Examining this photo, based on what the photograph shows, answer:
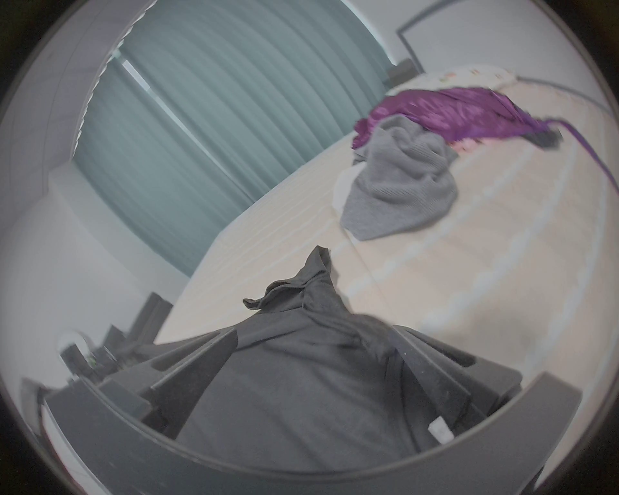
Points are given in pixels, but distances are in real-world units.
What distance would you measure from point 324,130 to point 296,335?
143.8 centimetres

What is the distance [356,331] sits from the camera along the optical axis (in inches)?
5.37

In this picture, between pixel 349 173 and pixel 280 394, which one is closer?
pixel 280 394

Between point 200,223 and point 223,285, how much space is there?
4.946ft

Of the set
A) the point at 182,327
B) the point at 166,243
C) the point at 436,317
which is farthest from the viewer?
the point at 166,243

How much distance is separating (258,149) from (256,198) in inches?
17.66

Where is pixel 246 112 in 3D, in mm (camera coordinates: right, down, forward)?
(-489, -1052, 1035)

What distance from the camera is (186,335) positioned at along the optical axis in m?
0.389

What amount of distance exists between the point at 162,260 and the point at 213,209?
1240 millimetres

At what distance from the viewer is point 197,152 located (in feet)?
3.833

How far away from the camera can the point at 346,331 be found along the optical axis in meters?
0.144

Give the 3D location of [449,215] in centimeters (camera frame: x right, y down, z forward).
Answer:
(17.3, -4.0, 16.7)

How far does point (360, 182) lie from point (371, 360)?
229mm

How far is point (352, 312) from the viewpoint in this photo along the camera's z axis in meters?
0.173

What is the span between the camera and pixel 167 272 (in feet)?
6.044

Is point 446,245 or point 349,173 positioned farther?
point 349,173

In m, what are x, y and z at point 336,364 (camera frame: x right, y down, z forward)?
(0.024, 0.101, 0.125)

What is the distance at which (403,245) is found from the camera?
0.187 m

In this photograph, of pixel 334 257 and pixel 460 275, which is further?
pixel 334 257

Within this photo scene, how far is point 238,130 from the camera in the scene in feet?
3.656

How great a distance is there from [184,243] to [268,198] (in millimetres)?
1511

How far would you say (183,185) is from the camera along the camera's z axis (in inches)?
52.41

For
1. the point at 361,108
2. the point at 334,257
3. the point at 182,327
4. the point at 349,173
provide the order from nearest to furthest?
the point at 334,257 → the point at 349,173 → the point at 182,327 → the point at 361,108
